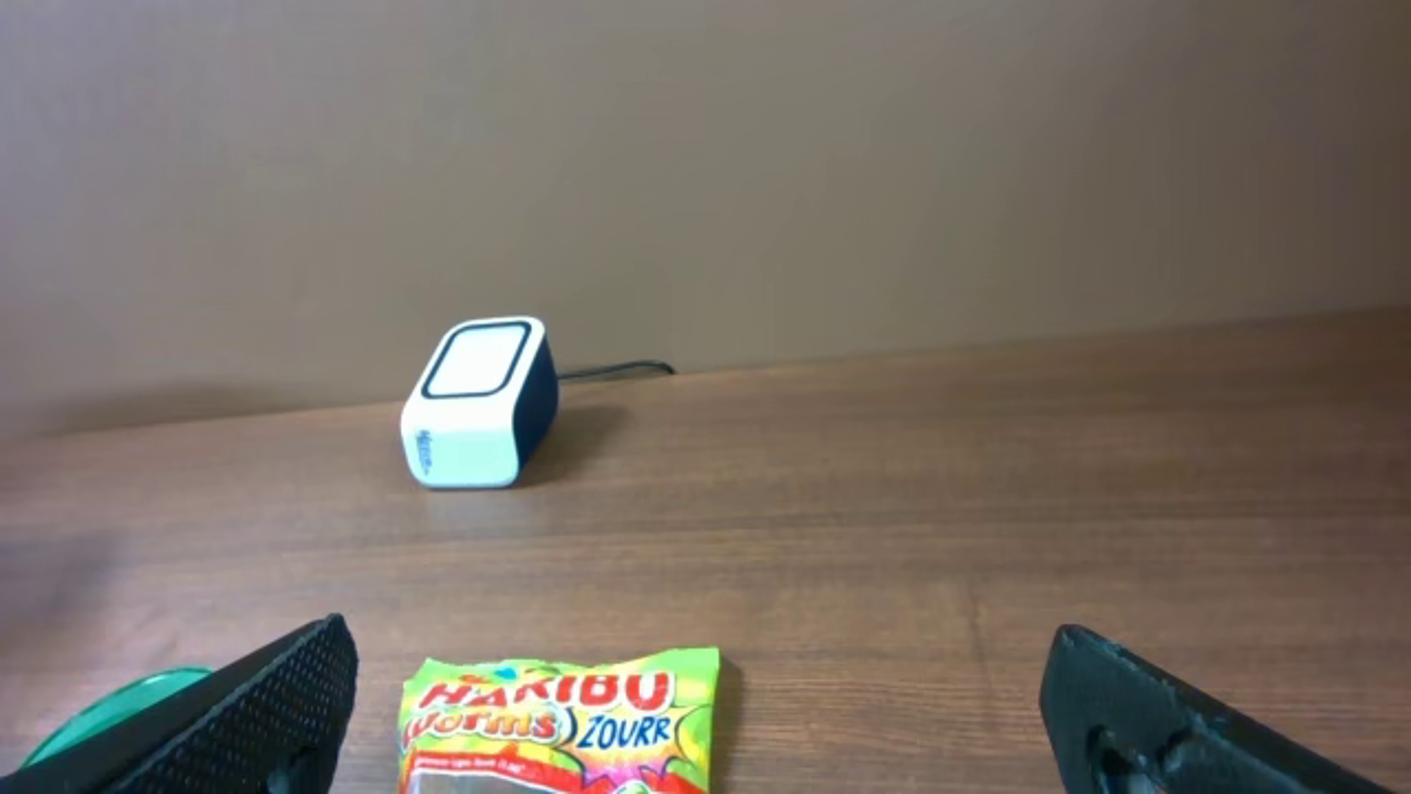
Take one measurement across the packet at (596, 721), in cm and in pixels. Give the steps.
Real size ≈ 12.6 cm
Edge pixels: (400, 721), (711, 721)
Size in pixels = 711 − 400 = 311 px
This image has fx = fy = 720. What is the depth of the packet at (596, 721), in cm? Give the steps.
Depth = focal length × real size / size in pixels = 720 × 12.6 / 311 = 29.2 cm
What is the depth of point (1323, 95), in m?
0.492
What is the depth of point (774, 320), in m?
0.617
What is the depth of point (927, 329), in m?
0.604
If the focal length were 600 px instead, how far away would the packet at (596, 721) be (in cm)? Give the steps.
Depth = focal length × real size / size in pixels = 600 × 12.6 / 311 = 24.3 cm
